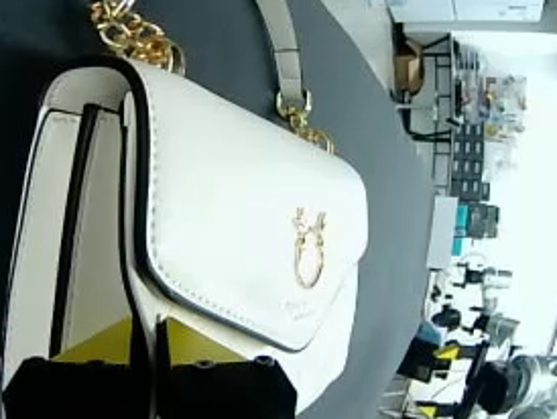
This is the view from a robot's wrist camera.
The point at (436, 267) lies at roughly 184 centimeters from the camera.
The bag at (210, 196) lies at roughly 12 centimeters from the camera.
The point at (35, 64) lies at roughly 12 centimeters from the camera.
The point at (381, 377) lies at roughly 97 centimeters from the camera.
